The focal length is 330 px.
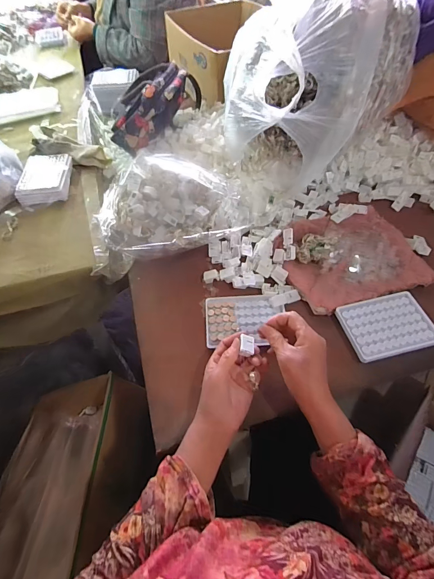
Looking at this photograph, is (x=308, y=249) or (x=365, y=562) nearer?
(x=365, y=562)

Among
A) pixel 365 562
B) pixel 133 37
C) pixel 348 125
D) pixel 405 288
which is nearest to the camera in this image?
pixel 365 562

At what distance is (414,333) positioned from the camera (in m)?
0.51

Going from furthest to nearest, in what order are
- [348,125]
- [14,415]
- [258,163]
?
[14,415] > [258,163] > [348,125]

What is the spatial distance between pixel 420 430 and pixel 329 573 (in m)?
0.72

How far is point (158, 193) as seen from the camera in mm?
579

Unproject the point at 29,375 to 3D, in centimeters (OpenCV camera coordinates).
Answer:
(-46.5, 21.4, 82.4)

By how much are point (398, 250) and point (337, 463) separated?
16.11 inches

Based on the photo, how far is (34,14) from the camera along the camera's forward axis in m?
1.45

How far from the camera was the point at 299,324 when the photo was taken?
0.42 meters

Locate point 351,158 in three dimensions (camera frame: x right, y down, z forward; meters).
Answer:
(0.294, -0.286, 0.727)

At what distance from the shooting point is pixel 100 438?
0.66 meters

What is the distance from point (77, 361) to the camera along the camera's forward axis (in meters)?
0.89

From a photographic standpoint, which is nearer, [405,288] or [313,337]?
[313,337]

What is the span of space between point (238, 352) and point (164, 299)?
0.651 feet

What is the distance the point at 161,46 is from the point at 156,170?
2.652ft

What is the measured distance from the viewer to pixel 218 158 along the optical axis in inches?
28.42

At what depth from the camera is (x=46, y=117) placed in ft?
2.96

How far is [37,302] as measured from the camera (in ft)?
1.94

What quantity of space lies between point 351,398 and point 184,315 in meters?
0.90

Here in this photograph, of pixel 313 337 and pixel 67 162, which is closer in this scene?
pixel 313 337

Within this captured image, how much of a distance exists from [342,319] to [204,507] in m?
0.33

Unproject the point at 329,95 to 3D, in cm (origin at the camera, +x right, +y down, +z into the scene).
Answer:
(20.2, -34.8, 59.5)
